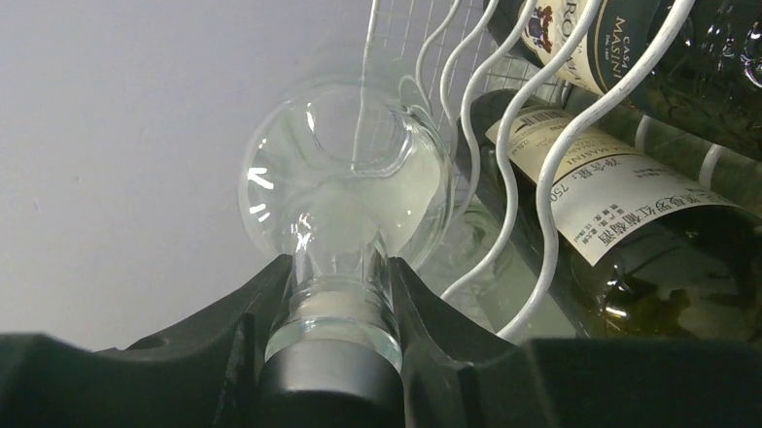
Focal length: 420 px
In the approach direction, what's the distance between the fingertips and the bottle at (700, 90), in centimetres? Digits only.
3.0
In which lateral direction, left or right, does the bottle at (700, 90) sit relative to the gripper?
right
